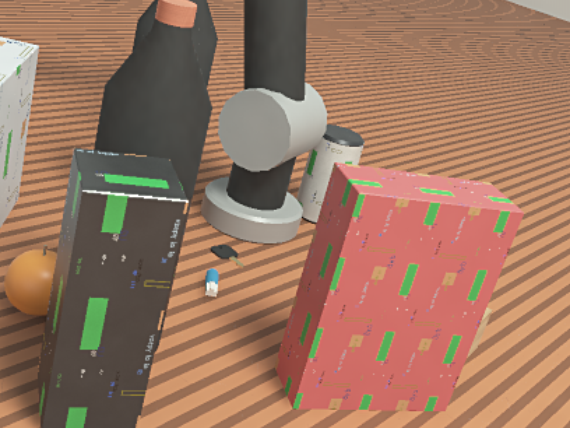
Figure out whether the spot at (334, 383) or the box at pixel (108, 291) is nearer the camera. the box at pixel (108, 291)
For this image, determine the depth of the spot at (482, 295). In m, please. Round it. 0.74 metres
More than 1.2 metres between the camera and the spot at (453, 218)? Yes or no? no
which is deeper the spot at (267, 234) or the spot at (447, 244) the spot at (267, 234)
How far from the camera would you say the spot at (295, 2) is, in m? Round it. 0.94 metres
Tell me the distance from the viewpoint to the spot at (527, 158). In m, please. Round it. 1.66 metres
